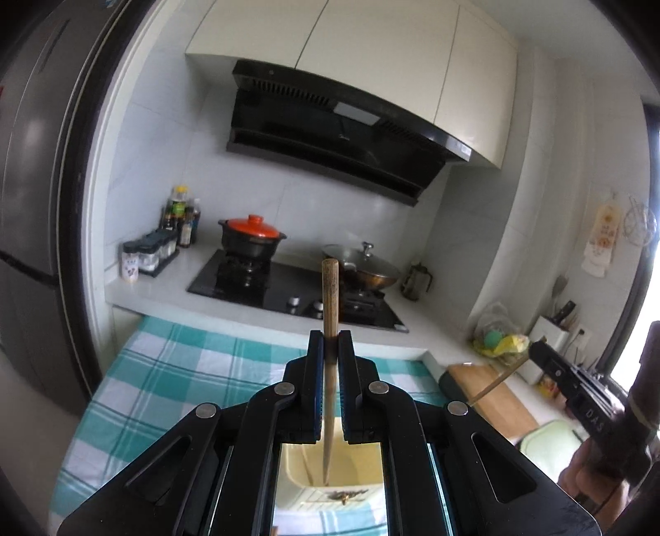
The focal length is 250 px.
Input: Do you think the point at (449, 178) or the point at (182, 88) is closer to the camera?
Output: The point at (182, 88)
Input: is the point at (372, 127) further away than 0.4 m from cam
Output: Yep
Input: Could you estimate how far the point at (206, 230) is from the camera in metres?
Output: Roughly 1.064 m
Input: I want to know how far the point at (353, 58) is from the camera. Answer in metres.
Output: Roughly 0.593 m
Input: Work out how far the point at (196, 77) is from the camera's viewpoint. Answer in metres.
Output: Roughly 0.657 m
Input: need distance the point at (372, 127) to the point at (196, 77)
Answer in metres.
Output: Roughly 0.719 m
Input: From the camera, how far is the point at (522, 268) in metres?
Output: Roughly 0.845 m
